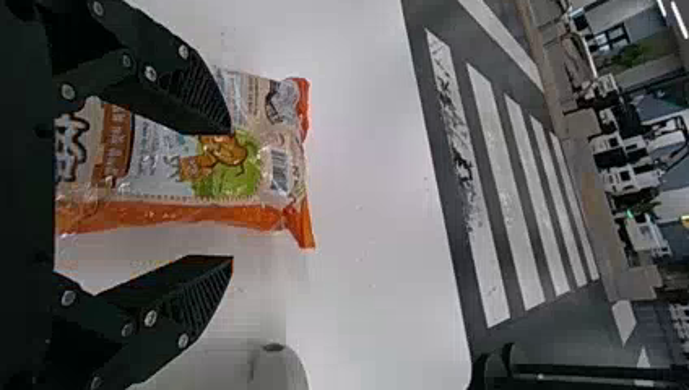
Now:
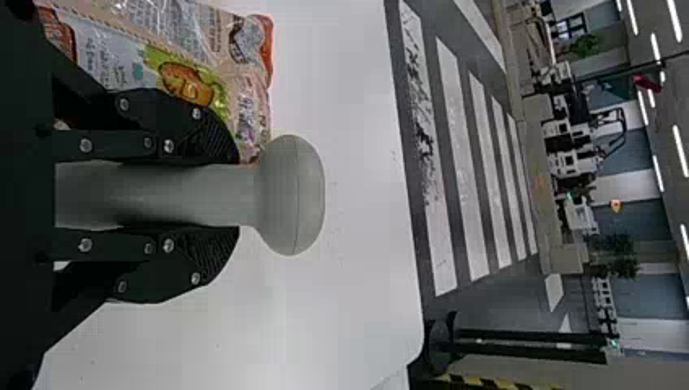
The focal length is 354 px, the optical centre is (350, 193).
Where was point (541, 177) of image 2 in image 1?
[595, 196]
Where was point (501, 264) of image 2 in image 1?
[558, 290]
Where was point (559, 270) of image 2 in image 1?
[628, 296]
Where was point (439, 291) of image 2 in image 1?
[491, 322]
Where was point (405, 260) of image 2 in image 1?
[445, 287]
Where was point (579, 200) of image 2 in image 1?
[642, 218]
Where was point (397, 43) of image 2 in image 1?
[426, 74]
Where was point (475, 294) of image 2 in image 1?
[532, 325]
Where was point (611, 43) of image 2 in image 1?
[659, 51]
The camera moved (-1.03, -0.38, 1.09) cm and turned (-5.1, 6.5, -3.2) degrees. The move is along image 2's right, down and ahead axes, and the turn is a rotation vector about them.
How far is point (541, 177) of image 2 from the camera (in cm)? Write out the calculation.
Same point in image 1: (595, 196)
Lens distortion: small
With the camera's turn undone = (595, 196) rotated by (5.1, -6.5, 3.2) degrees = (540, 177)
Shift in x = 540 - 541 = -1 px, too small to triangulate
Estimated depth: about 654.6 cm
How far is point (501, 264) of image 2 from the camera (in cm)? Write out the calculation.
Same point in image 1: (558, 290)
Lens distortion: small
With the camera's turn undone = (558, 290) rotated by (5.1, -6.5, 3.2) degrees = (499, 262)
Shift in x = 499 - 501 = -2 px, too small to triangulate
Estimated depth: about 378.5 cm
